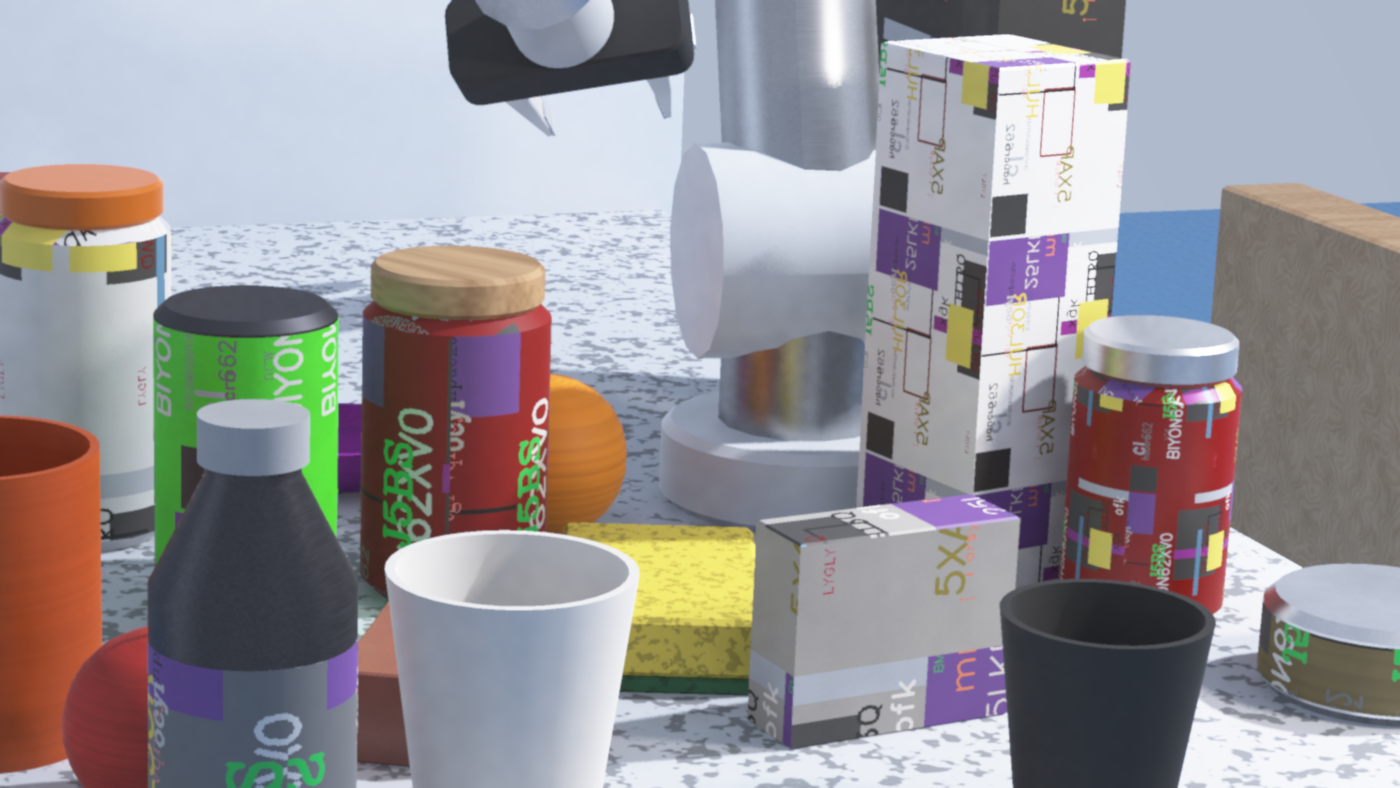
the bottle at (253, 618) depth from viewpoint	0.785 m.
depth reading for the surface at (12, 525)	0.936 m.
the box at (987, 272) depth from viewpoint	1.125 m.
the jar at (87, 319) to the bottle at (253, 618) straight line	0.392 m.
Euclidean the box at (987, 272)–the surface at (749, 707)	0.205 m.
